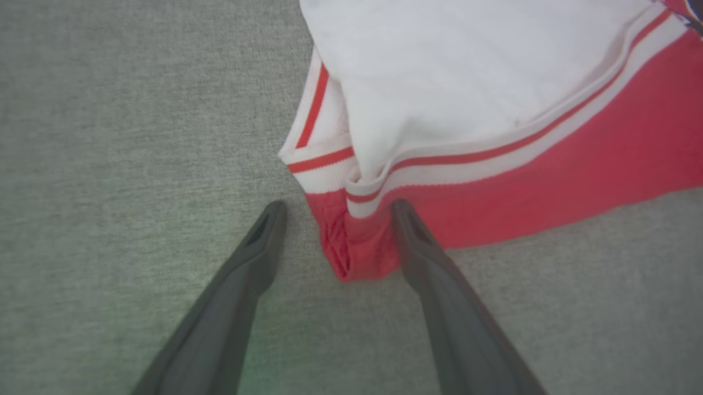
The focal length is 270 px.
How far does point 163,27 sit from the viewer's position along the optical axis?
11.0 cm

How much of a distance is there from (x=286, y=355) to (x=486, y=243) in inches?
3.31

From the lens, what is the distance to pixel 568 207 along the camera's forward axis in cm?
10.5

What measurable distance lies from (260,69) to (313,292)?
9.0 cm

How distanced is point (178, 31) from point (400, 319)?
0.480 ft

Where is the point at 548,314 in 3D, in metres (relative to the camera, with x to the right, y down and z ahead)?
(0.078, 0.050, 0.103)

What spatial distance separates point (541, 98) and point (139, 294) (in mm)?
166

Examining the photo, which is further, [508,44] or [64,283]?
[508,44]

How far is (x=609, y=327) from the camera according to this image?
105 millimetres

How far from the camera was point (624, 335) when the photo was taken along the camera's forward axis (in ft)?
0.35

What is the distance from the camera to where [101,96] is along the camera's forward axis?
0.10 m

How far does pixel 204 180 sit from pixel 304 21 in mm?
79

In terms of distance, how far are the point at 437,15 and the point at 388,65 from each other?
3.2 cm

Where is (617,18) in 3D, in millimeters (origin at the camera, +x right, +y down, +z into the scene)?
(122, -78, 115)

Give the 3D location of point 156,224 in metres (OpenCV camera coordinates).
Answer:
(-0.070, 0.013, 0.095)

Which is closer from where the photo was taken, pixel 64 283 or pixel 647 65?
pixel 64 283

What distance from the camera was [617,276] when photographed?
0.11 meters

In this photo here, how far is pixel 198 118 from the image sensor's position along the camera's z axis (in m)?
0.10

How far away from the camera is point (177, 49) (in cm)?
10.8

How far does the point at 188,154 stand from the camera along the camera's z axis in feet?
0.33
